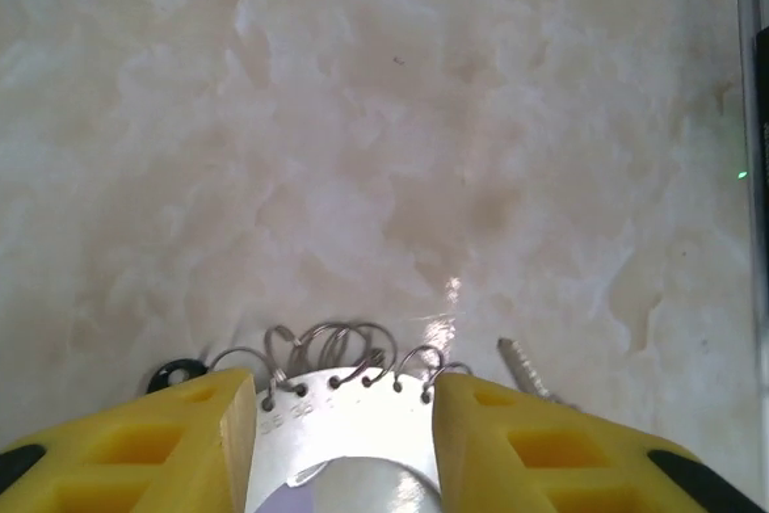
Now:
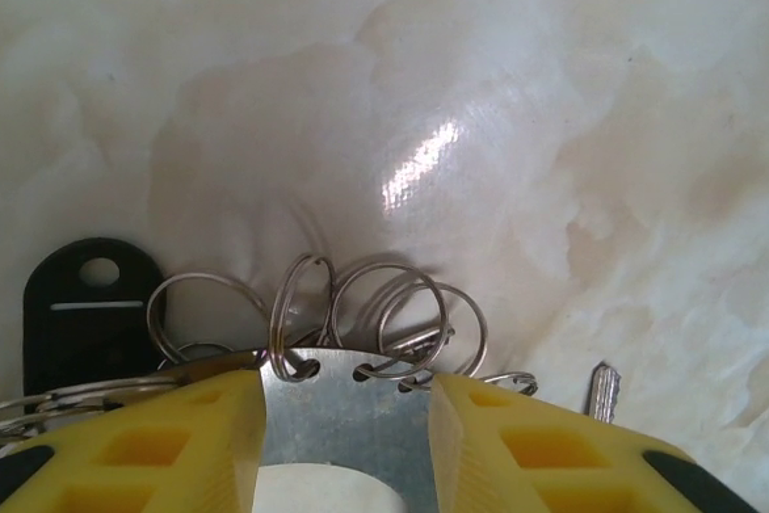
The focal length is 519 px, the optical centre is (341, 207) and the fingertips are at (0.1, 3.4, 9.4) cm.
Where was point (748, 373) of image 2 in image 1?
[608, 308]
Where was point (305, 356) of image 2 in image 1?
[296, 382]
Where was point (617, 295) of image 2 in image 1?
[474, 293]
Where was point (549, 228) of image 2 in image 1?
[404, 271]
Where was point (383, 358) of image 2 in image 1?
[345, 369]
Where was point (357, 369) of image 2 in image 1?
[329, 381]
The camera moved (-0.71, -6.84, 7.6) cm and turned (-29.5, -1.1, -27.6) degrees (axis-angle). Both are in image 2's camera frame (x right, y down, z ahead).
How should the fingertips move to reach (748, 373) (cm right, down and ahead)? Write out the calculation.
Same point in image 1: (608, 308)
Lens distortion: small
With the camera's turn undone = (608, 308) rotated by (29.5, 1.1, 27.6) degrees = (600, 161)
Shift in y = 161 - 373 = -212 px
Pixels from centre = 161 - 207 = -46 px
Depth = (focal length · move down - pixels from centre · move ahead) / shift = (519 · (-6.84) - (-46) · 7.6) / (-212) = (-3549.96 - (-349.6)) / (-212) = -3200.36 / (-212) = 15.1 cm
Right of the camera ≈ 12.0 cm
Down from the camera ≈ 4.9 cm
From the fingertips = (right, down, depth) - fingertips = (12.0, 4.9, 15.1) - (0.1, 3.4, 9.4) = (11.9, 1.5, 5.7) cm
Between the fingers? no
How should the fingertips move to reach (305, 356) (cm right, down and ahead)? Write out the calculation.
Same point in image 1: (296, 382)
Lens distortion: small
With the camera's turn undone = (296, 382) rotated by (29.5, 1.1, 27.6) degrees = (296, 80)
Shift in y = 80 - 356 = -276 px
Pixels from centre = 80 - 207 = -127 px
Depth = (focal length · move down - pixels from centre · move ahead) / shift = (519 · (-6.84) - (-127) · 7.6) / (-276) = (-3549.96 - (-965.2)) / (-276) = -2584.76 / (-276) = 9.4 cm
Right of the camera = (x - centre x) · depth / focal length = (305 - 341) · 9.4 / 519 = -0.7 cm
Down from the camera = (y - centre y) · depth / focal length = (356 - 207) · 9.4 / 519 = 2.7 cm
From the fingertips = (right, down, depth) - fingertips = (-0.7, 2.7, 9.4) - (0.1, 3.4, 9.4) = (-0.8, -0.7, 0.0) cm
Between the fingers? yes
